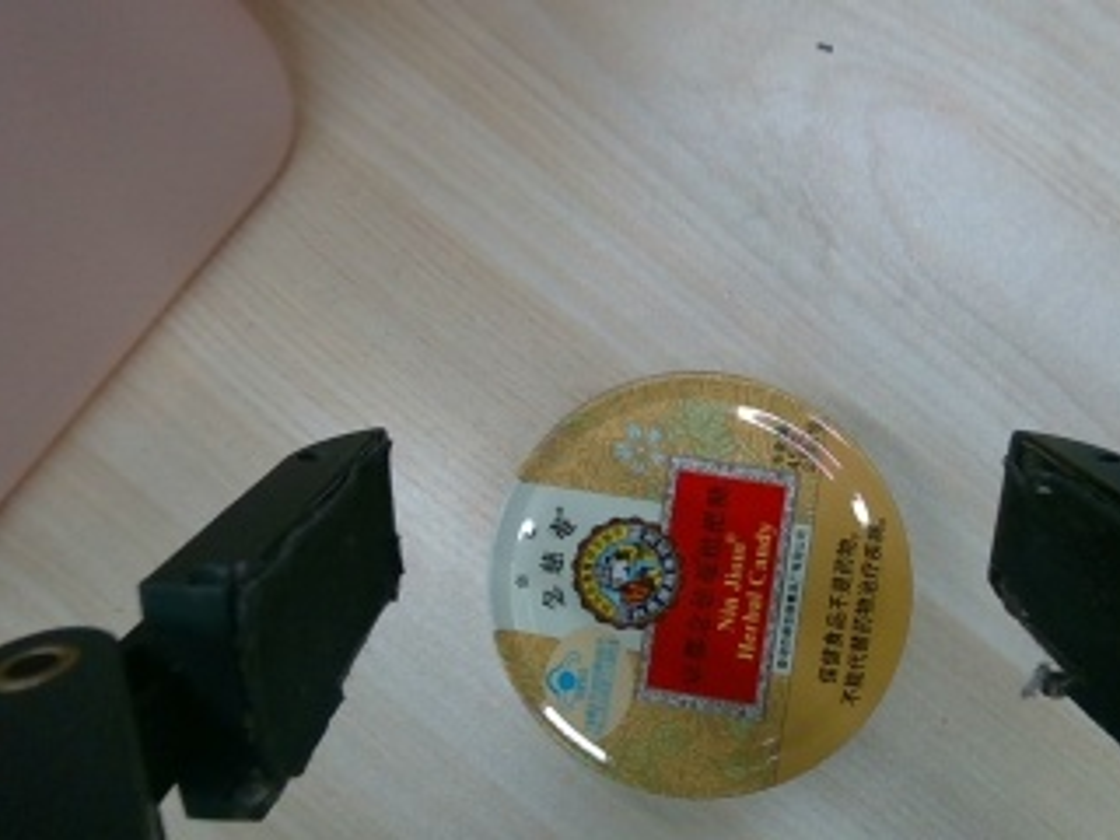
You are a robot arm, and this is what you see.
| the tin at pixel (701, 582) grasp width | 69mm. |
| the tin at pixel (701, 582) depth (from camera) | 126mm. |
